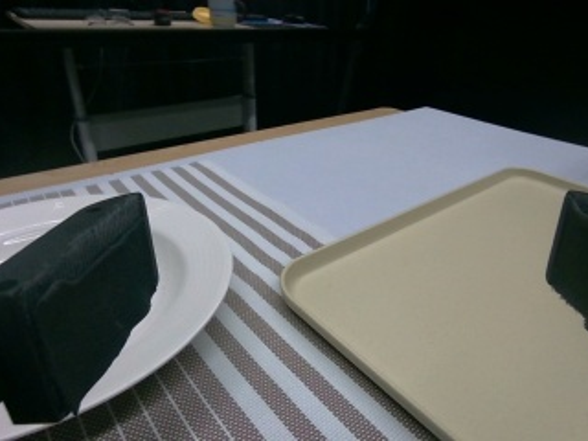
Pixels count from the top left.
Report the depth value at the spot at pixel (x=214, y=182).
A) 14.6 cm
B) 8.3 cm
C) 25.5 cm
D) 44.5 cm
D) 44.5 cm
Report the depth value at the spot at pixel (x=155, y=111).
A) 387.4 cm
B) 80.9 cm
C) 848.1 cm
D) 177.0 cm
D) 177.0 cm
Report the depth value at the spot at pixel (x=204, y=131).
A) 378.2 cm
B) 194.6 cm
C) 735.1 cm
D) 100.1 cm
B) 194.6 cm
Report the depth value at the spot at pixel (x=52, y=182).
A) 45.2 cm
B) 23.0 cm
A) 45.2 cm
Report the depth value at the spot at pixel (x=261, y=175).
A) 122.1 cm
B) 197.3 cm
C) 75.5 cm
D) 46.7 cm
D) 46.7 cm
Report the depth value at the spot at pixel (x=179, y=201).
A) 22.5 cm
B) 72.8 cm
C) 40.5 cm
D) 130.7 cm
C) 40.5 cm
